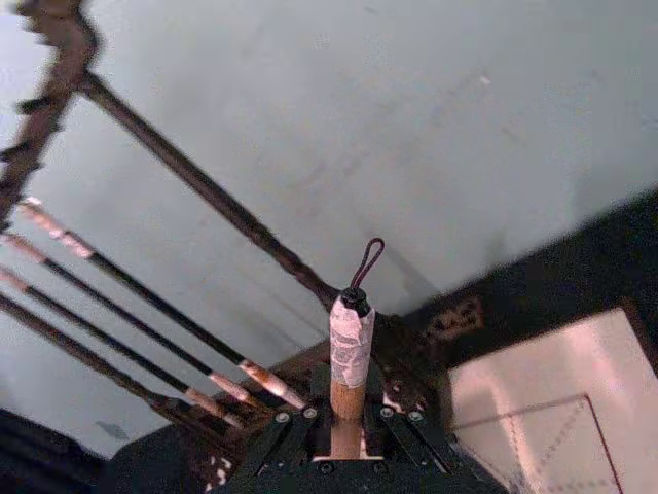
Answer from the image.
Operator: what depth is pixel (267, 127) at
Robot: Estimated at 13.3 inches.
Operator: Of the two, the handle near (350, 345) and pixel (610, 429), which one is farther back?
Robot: Probably pixel (610, 429).
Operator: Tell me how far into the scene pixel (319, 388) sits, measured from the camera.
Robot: Pixel (319, 388) sits about 6.2 inches away.
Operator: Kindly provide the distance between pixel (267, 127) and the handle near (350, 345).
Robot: Around 9.7 inches.
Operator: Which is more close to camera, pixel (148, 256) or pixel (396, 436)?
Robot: Pixel (396, 436), I think.
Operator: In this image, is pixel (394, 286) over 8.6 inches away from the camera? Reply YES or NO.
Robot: YES
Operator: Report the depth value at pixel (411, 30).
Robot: That's 10.8 inches.
